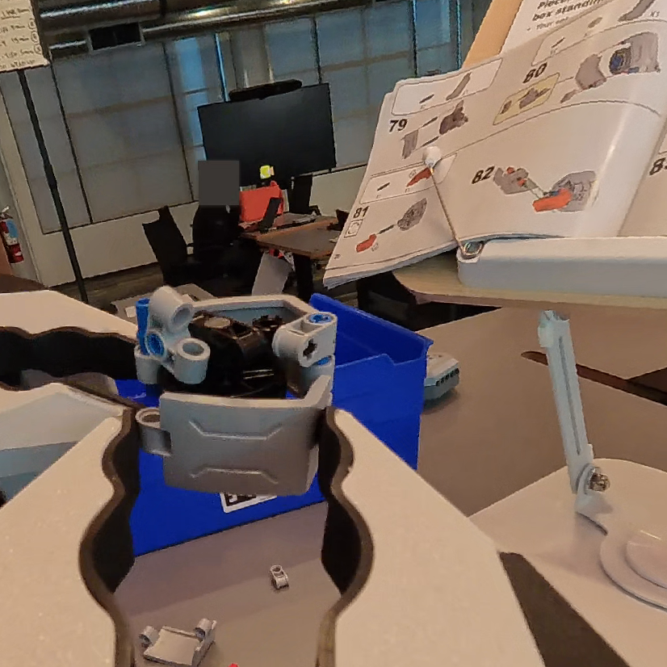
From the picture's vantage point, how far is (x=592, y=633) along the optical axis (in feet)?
0.263

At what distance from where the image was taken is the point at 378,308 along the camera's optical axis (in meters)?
3.160

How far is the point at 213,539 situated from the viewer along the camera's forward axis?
425mm

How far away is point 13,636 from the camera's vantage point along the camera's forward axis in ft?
0.218

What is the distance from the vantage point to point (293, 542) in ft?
1.367

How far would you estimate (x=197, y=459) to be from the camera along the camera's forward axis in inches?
5.55

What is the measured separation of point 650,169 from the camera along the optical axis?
0.317 meters

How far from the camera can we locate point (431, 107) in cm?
44.2

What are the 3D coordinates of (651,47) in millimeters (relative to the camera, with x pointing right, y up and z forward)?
(127, 111, 335)

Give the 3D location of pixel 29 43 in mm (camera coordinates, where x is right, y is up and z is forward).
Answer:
(-1112, 993, 2468)

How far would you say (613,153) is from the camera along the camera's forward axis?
31.9 cm
